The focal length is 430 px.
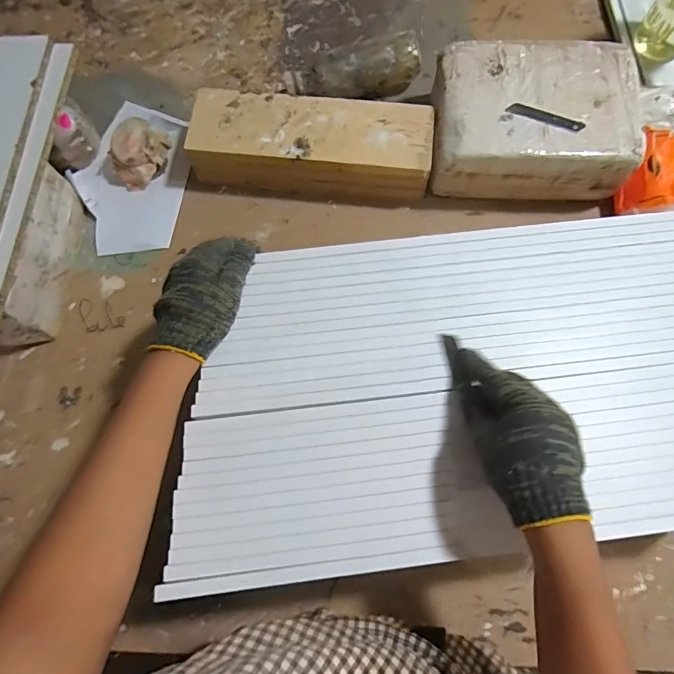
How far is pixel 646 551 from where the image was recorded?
0.48 metres

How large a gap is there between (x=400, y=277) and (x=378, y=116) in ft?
0.92

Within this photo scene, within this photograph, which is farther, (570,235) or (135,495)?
(570,235)

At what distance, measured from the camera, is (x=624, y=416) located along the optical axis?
41.1 cm

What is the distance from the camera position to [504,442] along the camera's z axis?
0.34 meters

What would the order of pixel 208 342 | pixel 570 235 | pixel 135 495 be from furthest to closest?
pixel 570 235
pixel 208 342
pixel 135 495

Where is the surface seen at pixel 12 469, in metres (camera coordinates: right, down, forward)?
(-0.397, 0.163, 0.528)

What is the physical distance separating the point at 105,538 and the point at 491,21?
0.92 metres

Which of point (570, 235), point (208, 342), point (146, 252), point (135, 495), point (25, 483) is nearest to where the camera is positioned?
point (135, 495)

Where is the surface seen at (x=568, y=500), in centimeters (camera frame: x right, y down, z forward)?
(16.6, 11.7, 30.8)

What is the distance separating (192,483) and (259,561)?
0.09m

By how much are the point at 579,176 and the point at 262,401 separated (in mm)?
518

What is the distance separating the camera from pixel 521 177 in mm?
587

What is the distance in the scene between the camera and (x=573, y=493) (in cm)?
31.1

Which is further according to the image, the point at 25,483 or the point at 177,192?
the point at 177,192

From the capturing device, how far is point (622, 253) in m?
0.47

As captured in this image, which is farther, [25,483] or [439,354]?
[25,483]

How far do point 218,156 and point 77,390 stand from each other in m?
0.37

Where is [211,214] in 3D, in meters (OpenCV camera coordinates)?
(-0.187, -0.182, 0.640)

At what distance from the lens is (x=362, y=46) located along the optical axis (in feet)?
2.16

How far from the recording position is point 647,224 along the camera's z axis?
482 millimetres

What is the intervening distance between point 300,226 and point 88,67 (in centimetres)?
46.1

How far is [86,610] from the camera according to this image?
322 millimetres
